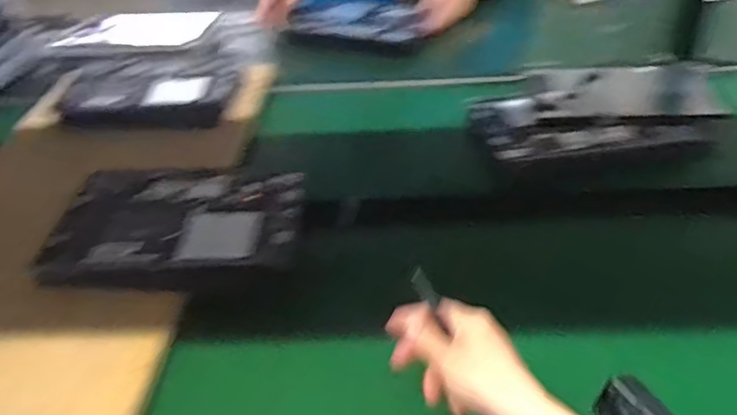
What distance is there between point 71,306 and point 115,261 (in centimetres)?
8.6

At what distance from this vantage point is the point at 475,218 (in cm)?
77.2

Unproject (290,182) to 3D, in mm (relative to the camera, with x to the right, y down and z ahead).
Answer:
(-91, -29, 727)

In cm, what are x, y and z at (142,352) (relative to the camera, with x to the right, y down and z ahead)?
(-20.2, 12.9, 55.3)

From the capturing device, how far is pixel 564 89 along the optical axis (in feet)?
2.896

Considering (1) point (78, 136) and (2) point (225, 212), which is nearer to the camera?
(2) point (225, 212)

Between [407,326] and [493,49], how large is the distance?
102.5cm

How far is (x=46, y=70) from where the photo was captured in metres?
1.223

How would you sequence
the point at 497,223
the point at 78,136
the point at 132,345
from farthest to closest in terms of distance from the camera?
the point at 78,136, the point at 497,223, the point at 132,345

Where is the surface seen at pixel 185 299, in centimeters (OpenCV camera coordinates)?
(-19.2, 9.6, 64.6)

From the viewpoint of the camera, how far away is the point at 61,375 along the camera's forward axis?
1.745ft

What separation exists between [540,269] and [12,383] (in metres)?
0.598

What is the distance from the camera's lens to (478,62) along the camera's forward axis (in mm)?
1366

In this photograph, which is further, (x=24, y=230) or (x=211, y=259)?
(x=24, y=230)

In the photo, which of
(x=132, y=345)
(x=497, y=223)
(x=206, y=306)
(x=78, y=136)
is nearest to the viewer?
(x=132, y=345)

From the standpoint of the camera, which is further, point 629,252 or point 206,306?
point 629,252

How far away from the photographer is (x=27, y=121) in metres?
0.964

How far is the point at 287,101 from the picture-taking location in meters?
0.959

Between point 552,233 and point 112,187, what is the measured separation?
0.550 meters

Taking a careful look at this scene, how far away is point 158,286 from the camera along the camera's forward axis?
0.641m

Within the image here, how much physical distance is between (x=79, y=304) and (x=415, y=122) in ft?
1.911

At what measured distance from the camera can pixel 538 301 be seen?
81.4cm

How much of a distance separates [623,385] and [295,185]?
0.436 metres
